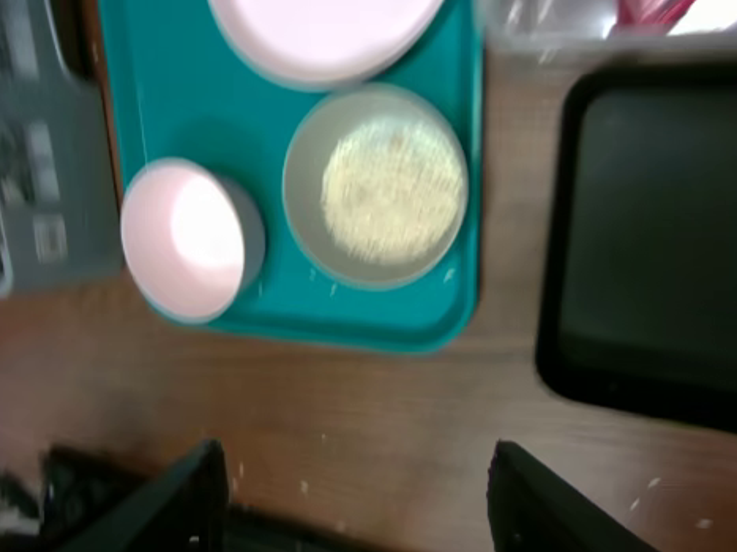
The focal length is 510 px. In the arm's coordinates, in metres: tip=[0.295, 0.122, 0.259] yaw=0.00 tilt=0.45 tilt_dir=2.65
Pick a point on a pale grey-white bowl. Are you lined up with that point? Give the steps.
Pale grey-white bowl: at (379, 101)
Going straight down, the gripper lands at: (517, 251)
Gap right in the picture ≈ -0.084 m
Gap up in the picture ≈ 0.092 m
Picture right, in the arm's axes = (cos(yaw), sin(yaw)) = (cos(0.00), sin(0.00)) = (1.000, 0.000)
Picture up, in the arm's axes = (-sin(yaw), cos(yaw)) = (0.000, 1.000)
Move = gap right * picture right + gap up * picture up = -0.084 * (1.000, 0.000) + 0.092 * (0.000, 1.000) = (-0.084, 0.092) m
Goal = tip + move = (0.295, 0.122) + (-0.084, 0.092) = (0.211, 0.214) m
Distance to move = sqrt((-0.084)^2 + 0.092^2) = 0.125 m
Lined up (within 0.02 m)? 0.125 >= 0.02, so no
